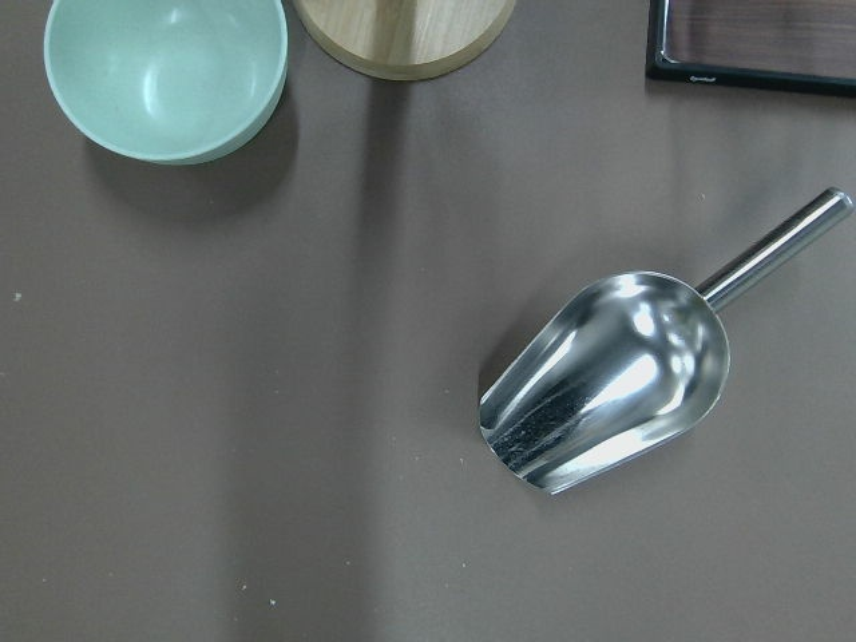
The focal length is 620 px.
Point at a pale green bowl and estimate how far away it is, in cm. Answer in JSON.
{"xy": [167, 80], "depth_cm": 38.8}
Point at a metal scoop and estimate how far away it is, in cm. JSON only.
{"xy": [625, 368], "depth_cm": 36.4}
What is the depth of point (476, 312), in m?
0.387
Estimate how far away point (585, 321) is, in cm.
36.0
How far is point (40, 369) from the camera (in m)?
0.385
